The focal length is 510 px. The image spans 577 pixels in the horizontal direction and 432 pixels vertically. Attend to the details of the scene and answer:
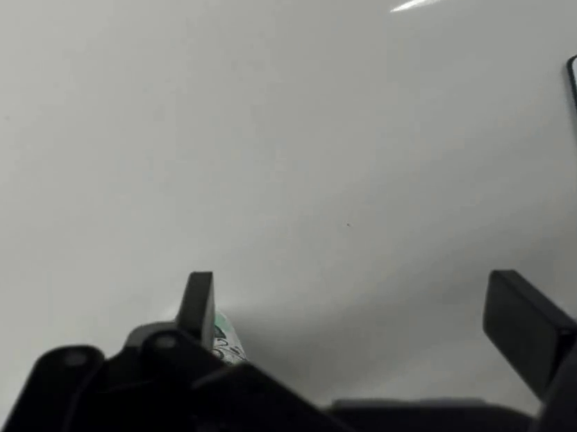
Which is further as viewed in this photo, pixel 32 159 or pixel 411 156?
pixel 411 156

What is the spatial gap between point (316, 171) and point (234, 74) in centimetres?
9.5

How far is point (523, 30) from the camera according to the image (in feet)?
1.286

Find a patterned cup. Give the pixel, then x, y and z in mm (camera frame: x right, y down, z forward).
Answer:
[228, 339], at (-49, 101, 411)

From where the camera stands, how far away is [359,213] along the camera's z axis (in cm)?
41.1

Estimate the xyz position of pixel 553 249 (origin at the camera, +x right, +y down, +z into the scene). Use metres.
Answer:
(0.231, 0.030, 0.462)

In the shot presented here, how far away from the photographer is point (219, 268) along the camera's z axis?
40.2cm

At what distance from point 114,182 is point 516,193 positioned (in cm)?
32.3

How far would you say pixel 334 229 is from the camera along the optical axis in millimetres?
412

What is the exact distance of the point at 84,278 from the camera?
38.2 cm

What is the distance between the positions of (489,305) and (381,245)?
0.263 meters

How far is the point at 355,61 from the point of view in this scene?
37.4 cm

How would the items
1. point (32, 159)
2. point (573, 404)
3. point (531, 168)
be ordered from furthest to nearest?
1. point (531, 168)
2. point (32, 159)
3. point (573, 404)

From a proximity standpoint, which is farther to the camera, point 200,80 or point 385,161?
point 385,161

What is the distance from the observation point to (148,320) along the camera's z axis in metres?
0.404

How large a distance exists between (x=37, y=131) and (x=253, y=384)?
31.5 cm

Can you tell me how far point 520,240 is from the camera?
451 mm

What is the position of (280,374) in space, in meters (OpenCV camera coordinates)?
(-0.008, 0.140, 0.446)
